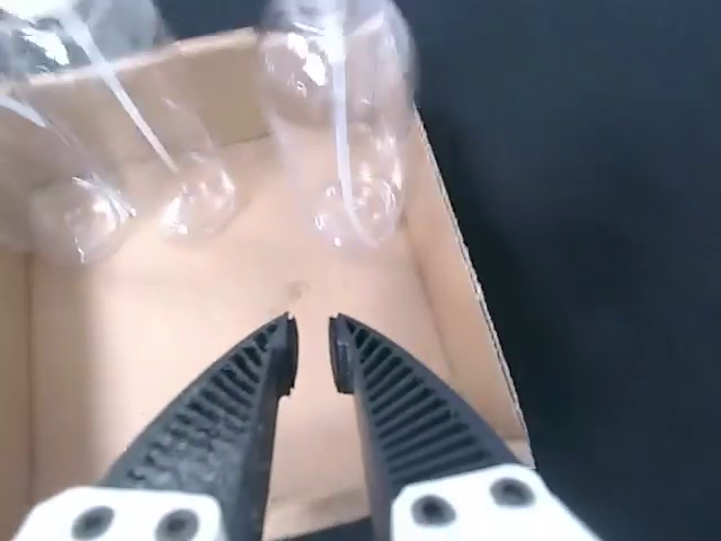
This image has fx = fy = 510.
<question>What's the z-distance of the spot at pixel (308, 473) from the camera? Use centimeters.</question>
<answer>16.6 centimeters.</answer>
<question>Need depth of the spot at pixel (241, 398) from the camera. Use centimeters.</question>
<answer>About 9.8 centimeters.</answer>
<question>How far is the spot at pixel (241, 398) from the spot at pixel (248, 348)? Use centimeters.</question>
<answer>Close to 1.6 centimeters.</answer>
